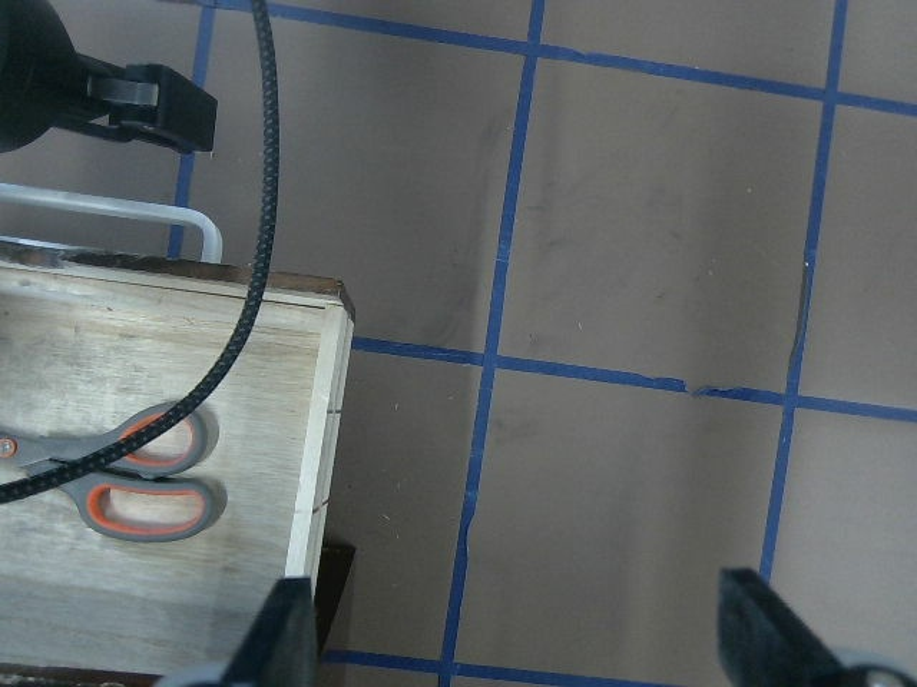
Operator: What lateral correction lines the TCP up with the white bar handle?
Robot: Left: 9.9in.
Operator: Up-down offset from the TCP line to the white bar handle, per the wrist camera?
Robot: Up: 4.7in.
